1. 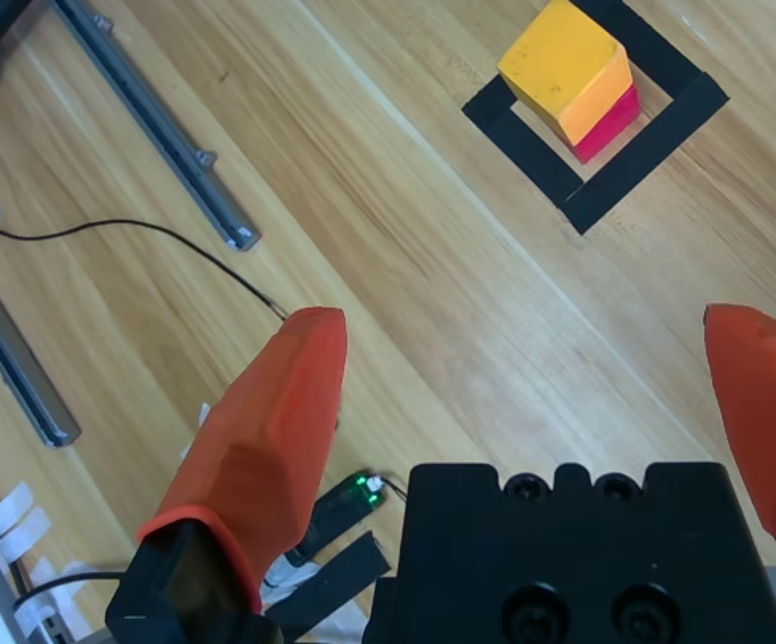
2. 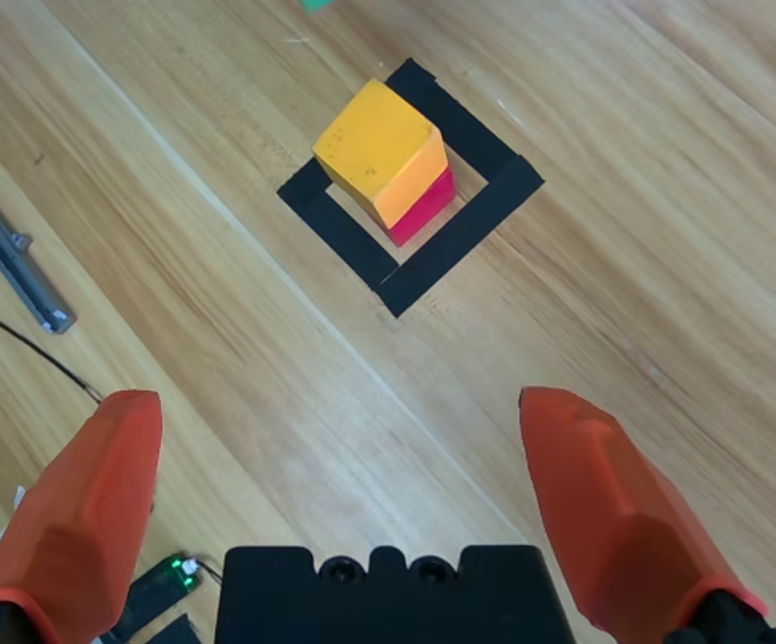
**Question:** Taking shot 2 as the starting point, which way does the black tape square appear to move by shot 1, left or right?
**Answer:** Right

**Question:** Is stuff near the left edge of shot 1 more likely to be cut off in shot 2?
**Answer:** Yes

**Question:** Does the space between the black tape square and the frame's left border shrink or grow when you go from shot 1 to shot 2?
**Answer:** Shrink

